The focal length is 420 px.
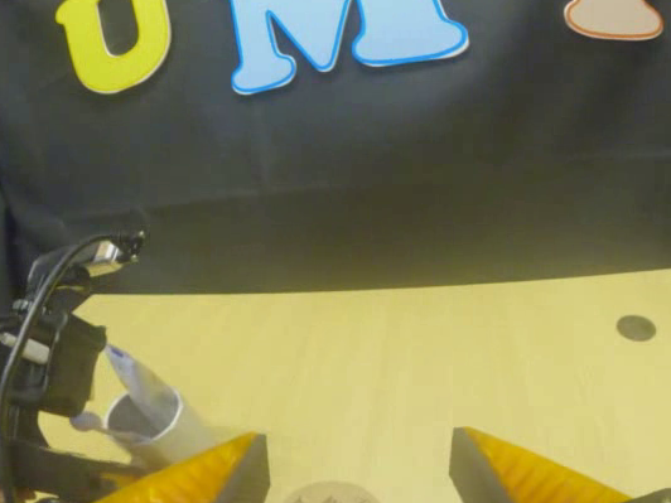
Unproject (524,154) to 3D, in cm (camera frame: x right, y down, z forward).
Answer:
(24.5, -14.6, 47.8)

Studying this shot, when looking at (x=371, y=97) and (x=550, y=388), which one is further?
(x=371, y=97)

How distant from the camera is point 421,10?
422mm

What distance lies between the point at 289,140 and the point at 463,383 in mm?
439

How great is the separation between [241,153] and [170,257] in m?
0.298

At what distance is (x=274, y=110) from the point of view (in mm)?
563

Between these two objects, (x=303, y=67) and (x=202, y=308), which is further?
(x=202, y=308)

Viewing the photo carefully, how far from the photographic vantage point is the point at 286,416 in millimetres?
392

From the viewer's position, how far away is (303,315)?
58.2 centimetres

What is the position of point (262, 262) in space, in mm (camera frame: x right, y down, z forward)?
(-126, 22, 698)

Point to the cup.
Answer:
(150, 419)

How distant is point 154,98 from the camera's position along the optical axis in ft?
2.017

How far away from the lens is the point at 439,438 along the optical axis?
0.334 m

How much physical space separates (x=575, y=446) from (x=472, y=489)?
0.266 meters

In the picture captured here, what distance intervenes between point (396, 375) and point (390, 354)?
1.60 inches

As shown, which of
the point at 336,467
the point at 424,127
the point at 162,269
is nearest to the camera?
the point at 336,467

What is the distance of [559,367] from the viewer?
38.0 cm

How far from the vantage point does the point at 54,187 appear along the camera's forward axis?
2.530 ft
